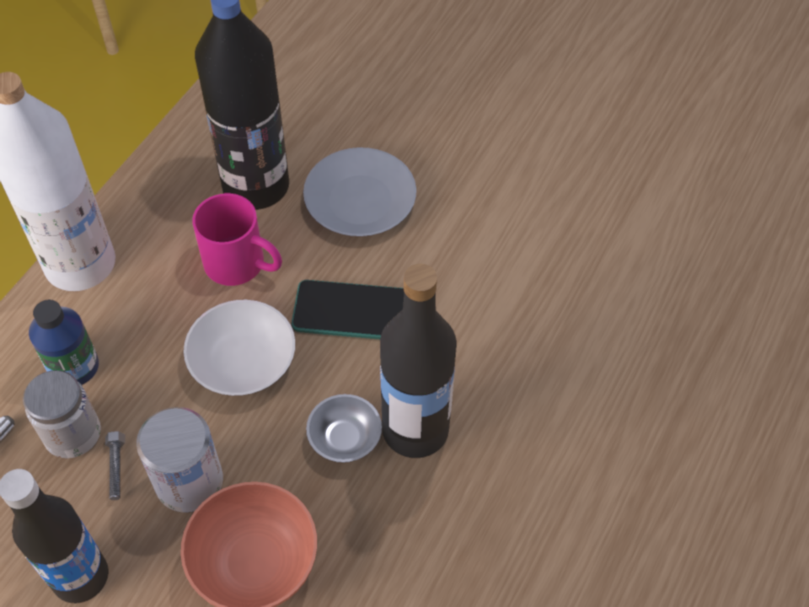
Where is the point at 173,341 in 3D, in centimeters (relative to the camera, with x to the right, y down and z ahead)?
(-27.4, 4.4, 131.6)

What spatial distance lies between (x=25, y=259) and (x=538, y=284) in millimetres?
1441

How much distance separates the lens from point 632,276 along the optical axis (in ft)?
4.497

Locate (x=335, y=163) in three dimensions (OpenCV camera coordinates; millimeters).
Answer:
(-89, -182, 1445)

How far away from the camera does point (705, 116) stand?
4.968 ft

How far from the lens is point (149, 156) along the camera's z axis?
4.823 ft

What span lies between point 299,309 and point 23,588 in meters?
0.433

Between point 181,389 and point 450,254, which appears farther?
point 450,254

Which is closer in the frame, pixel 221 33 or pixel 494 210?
pixel 221 33

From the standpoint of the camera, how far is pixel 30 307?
1.340 meters

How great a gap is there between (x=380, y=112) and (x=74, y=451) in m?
0.612

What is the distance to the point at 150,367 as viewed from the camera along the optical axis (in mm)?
1296

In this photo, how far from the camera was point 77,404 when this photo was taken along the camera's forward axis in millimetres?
1168

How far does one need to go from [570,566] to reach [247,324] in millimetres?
464

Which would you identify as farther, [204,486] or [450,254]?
[450,254]

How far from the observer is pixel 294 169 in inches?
57.45

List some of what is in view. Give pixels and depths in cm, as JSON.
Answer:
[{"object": "bottle", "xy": [243, 105], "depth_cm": 126.3}, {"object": "jar", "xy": [61, 414], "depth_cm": 115.7}]

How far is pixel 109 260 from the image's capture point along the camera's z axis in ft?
4.458
